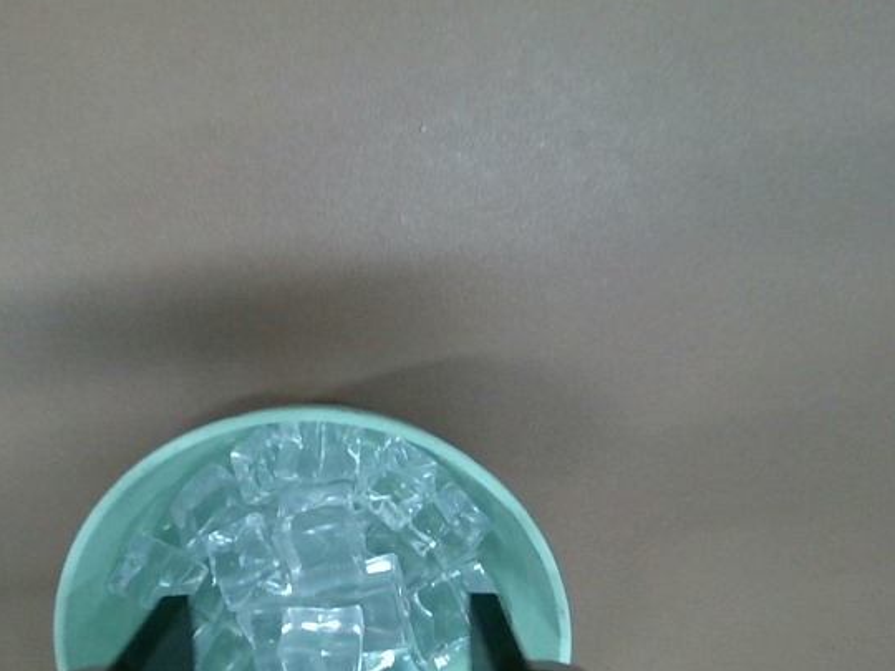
Moving sideways at a steady speed, the bowl at pixel (103, 569) would exit the picture quickest by heading which way, right or left?
(A) left
(B) right
A
If this photo were mirrored left to right, would the ice at pixel (309, 590) end up on the right half?
(A) yes
(B) no
A
